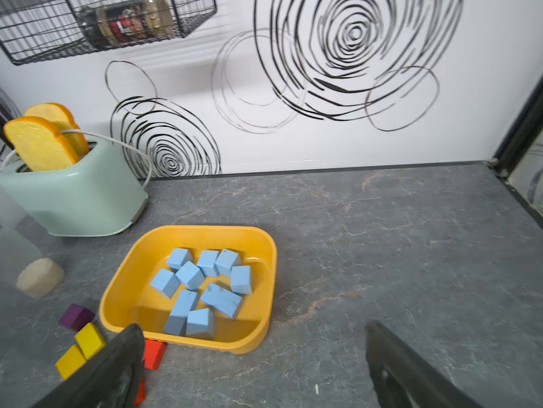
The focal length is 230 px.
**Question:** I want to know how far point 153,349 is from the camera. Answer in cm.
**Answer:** 30.1 centimetres.

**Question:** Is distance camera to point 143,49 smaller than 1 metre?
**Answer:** yep

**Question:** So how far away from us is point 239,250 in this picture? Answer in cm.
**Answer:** Depth: 39.2 centimetres.

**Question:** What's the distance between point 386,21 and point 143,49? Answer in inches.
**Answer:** My estimate is 18.1 inches.

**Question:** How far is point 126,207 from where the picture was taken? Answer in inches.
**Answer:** 18.2 inches from the camera.

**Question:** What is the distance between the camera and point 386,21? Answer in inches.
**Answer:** Roughly 15.3 inches from the viewpoint.

